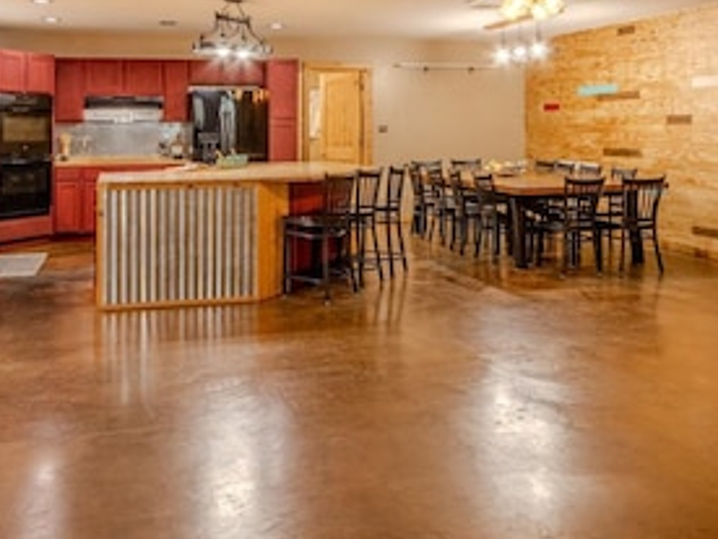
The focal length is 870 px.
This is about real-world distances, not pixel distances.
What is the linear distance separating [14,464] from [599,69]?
834cm

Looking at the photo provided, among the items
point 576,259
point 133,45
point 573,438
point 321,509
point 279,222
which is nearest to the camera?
point 321,509

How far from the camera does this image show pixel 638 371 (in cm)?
466

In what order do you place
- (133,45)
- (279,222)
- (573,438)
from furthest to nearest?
(133,45), (279,222), (573,438)

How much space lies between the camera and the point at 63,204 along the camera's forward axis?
400 inches

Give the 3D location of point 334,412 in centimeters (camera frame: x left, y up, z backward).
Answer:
(11, -65, -404)

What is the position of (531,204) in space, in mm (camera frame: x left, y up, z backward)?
(-1704, 649, -8422)

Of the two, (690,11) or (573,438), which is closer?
(573,438)

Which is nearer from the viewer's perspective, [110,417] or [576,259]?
[110,417]

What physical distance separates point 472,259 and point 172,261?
3.26 meters

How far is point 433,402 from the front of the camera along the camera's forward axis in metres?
4.17

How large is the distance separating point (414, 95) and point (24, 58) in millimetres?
4788

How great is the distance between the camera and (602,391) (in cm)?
430

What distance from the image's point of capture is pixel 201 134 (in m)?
10.6

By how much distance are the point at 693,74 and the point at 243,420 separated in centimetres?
652

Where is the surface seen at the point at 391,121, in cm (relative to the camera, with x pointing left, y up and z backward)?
(-44, 197, -1133)

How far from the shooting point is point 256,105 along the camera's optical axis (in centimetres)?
1060

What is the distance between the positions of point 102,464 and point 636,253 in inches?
240

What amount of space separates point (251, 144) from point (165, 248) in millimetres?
4436

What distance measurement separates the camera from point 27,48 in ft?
34.2

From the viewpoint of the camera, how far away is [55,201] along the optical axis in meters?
10.2

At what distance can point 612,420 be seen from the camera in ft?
12.8

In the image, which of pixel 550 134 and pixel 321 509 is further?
pixel 550 134
